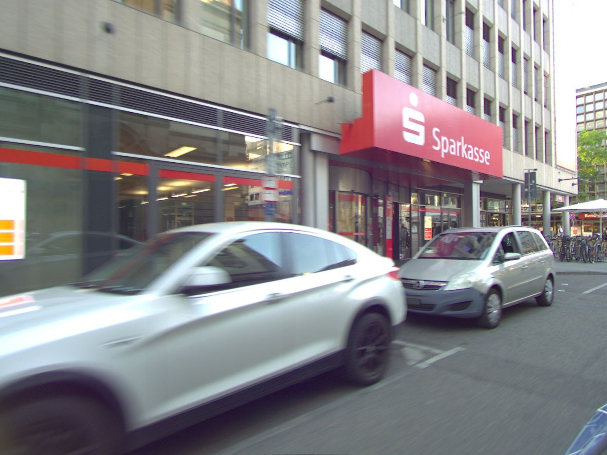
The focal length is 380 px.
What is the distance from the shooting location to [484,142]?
13.9 meters

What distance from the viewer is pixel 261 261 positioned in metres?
3.45

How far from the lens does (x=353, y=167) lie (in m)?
12.7

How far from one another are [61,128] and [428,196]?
69.8ft

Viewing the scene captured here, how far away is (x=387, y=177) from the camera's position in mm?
15330

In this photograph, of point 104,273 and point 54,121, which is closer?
point 104,273

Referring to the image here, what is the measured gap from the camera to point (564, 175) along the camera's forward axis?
2446 centimetres

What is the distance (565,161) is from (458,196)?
8164 mm

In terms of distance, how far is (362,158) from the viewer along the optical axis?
1143 cm

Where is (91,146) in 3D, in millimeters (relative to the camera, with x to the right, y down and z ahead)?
(-3621, -1331, 6465)

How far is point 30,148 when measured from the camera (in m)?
6.43

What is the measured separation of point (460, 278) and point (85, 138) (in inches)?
258

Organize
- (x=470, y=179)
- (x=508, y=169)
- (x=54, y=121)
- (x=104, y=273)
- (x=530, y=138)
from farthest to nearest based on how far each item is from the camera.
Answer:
(x=530, y=138) > (x=508, y=169) > (x=470, y=179) > (x=54, y=121) > (x=104, y=273)

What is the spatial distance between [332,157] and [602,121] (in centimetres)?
4849

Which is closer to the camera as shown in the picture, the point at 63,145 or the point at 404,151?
the point at 63,145

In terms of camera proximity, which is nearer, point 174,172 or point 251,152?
point 174,172

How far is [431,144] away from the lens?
11.4m

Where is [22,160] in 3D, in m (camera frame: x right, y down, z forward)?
(-4.35, -1.00, 5.85)

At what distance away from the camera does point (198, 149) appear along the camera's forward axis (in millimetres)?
10058

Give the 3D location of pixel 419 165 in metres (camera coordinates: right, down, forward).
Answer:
(3.89, -2.00, 12.57)

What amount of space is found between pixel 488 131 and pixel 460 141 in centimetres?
243

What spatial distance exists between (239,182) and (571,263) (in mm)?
14237

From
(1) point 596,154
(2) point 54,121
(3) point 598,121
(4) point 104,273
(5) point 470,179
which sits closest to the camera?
(4) point 104,273
